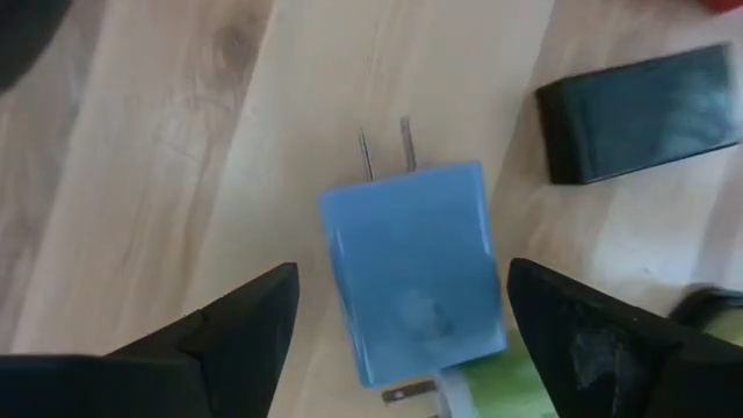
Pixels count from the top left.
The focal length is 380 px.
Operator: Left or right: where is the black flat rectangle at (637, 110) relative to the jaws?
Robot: right
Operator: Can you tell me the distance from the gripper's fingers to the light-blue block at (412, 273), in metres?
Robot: roughly 0.012 metres
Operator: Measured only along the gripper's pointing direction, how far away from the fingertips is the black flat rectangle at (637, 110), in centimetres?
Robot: roughly 2.4 centimetres
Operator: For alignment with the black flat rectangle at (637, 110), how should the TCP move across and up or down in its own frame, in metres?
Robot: right 0.072 metres, up 0.046 metres
